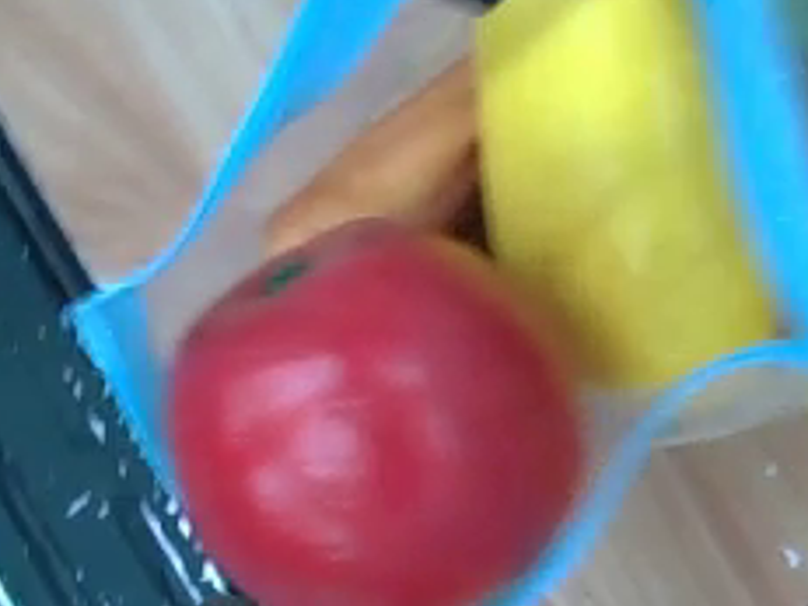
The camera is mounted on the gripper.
Looking from the camera, where would a wedge on the red fruit at (372, 411) stop it from drifting sideways into the yellow fruit at (599, 141), left or right?
(a) left
(b) right
b
Suppose a haze effect is added that grows stronger toward the top of the picture; which of the yellow fruit at (599, 141) or the red fruit at (372, 411) looks hazier?
(a) the yellow fruit
(b) the red fruit
a
Suppose the red fruit at (372, 411) got nudged directly toward the yellow fruit at (599, 141). Would it move to the left or right in the image?
(a) left
(b) right
b
